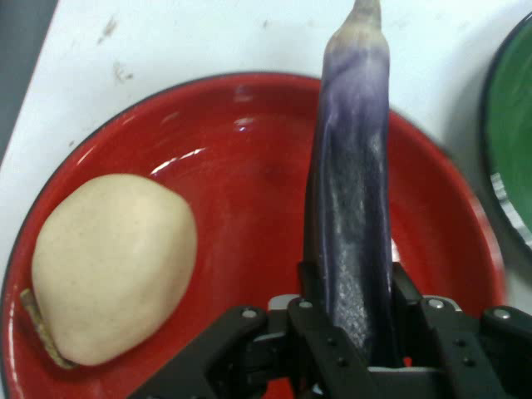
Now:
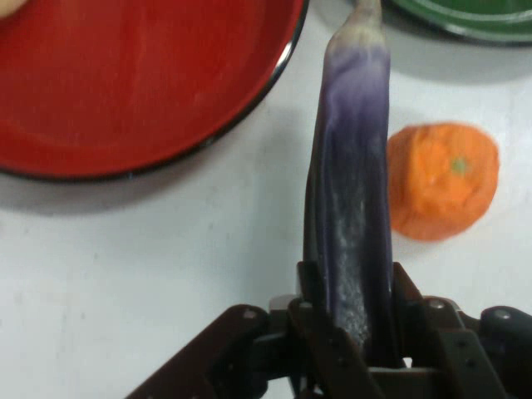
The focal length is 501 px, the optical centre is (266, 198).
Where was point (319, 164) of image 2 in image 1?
moved
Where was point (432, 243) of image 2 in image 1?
out of view
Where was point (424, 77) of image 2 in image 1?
out of view
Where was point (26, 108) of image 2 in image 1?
out of view
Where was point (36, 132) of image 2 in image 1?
out of view
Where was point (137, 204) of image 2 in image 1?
out of view
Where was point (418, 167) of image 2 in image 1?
out of view
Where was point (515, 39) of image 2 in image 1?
out of view
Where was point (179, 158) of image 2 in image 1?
out of view
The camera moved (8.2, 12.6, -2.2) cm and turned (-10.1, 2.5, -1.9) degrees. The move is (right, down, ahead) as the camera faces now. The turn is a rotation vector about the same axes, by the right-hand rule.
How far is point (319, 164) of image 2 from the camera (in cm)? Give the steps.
Same point in image 1: it moved, so can't triangulate
Estimated depth: about 17.5 cm
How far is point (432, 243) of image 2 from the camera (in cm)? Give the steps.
Same point in image 1: out of view, so can't triangulate
Estimated depth: about 28.1 cm
